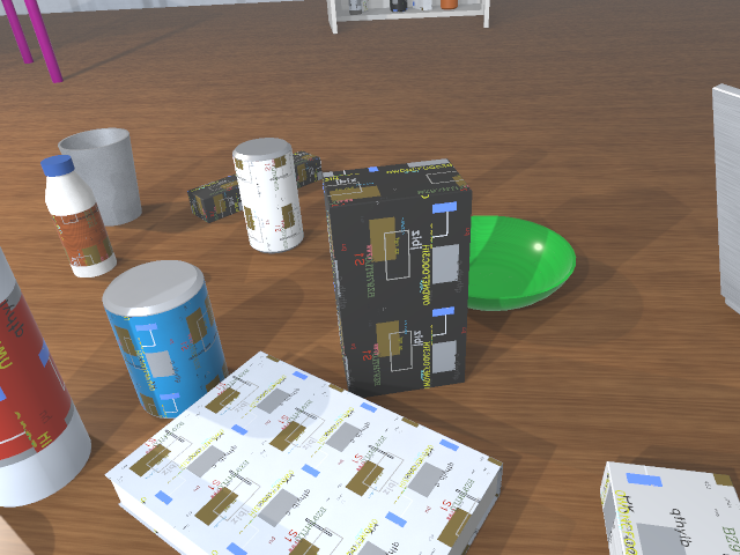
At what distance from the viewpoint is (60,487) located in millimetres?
409

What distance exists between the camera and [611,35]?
64.33 inches

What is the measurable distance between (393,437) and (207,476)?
4.92 inches

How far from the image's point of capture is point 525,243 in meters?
0.621

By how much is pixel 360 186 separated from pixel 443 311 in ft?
0.375

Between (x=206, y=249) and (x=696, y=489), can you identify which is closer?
(x=696, y=489)

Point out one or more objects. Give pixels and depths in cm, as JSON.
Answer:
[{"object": "bowl", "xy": [515, 263], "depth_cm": 61.7}, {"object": "bottle", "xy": [76, 219], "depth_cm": 62.1}, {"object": "can", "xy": [268, 194], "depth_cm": 63.5}, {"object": "box", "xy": [400, 274], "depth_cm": 40.9}]

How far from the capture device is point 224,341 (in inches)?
21.35

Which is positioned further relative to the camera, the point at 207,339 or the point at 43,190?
the point at 43,190

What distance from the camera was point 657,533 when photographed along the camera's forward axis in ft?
1.056

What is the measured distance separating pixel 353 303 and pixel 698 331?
32.5 centimetres

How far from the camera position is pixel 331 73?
144.1 cm

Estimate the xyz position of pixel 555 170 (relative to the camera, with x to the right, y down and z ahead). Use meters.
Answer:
(0.273, -0.157, 0.839)

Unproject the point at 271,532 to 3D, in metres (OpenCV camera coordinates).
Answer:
(-0.058, 0.150, 0.335)

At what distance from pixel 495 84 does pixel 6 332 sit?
1133 mm

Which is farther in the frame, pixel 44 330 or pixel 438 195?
pixel 44 330

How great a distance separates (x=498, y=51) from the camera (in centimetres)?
154.1

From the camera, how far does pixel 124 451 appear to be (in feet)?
1.428
